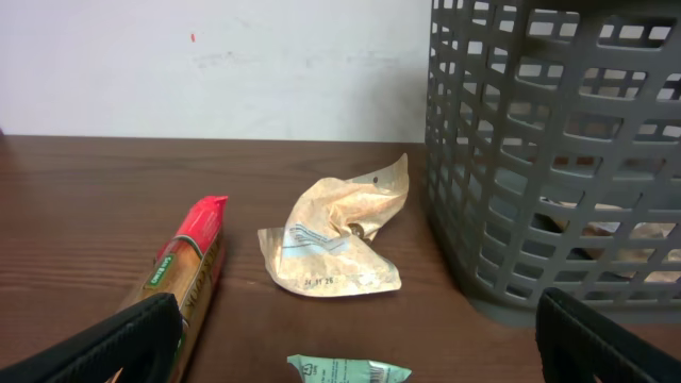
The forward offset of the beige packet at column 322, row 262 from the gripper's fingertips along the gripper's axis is 0.17 m.
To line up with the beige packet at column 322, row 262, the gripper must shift left.
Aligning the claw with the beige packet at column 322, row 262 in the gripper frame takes 0.02 m left and 0.12 m down.
